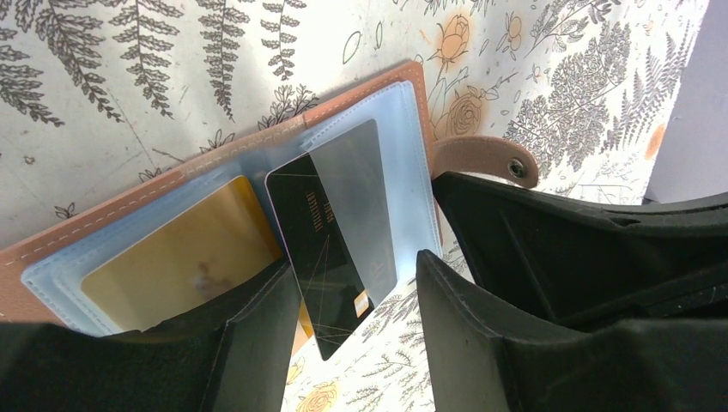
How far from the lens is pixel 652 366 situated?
0.033 meters

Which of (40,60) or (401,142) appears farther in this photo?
(401,142)

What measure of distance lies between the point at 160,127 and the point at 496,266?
14.1 centimetres

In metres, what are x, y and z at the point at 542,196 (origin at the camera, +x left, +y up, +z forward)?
(-0.075, 0.005, 0.155)

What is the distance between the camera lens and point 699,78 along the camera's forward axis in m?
0.406

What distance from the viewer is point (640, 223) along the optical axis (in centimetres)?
12.9

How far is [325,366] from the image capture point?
0.635 ft

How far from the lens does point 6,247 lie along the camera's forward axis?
95 millimetres

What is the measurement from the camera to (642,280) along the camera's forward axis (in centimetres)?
13.2

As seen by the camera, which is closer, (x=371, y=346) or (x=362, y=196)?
(x=362, y=196)

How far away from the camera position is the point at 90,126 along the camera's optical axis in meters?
0.097

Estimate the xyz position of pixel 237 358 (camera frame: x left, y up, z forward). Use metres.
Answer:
(0.025, -0.029, 0.073)

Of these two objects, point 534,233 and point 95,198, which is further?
point 534,233

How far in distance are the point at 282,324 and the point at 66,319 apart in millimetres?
60

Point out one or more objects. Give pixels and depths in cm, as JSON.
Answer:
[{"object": "gold card", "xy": [171, 266], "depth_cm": 11.4}, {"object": "black credit card", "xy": [322, 257], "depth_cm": 13.8}]

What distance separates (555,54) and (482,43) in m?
0.070

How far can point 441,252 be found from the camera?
0.701 ft

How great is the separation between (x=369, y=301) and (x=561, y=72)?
0.603ft
